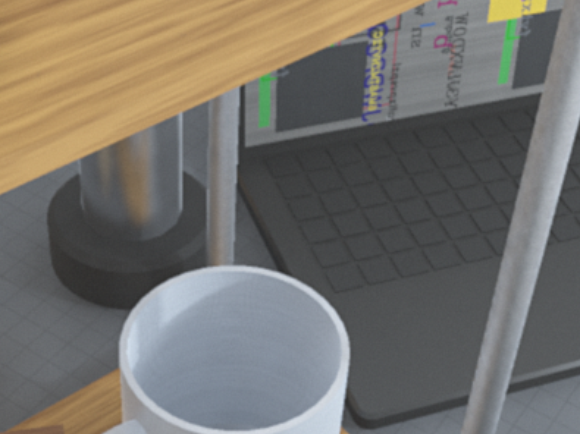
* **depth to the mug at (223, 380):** 58.0 cm
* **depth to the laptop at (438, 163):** 75.1 cm
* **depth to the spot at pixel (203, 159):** 76.2 cm
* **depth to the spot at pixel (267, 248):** 70.4 cm
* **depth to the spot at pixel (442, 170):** 74.8 cm
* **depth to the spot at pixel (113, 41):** 29.1 cm
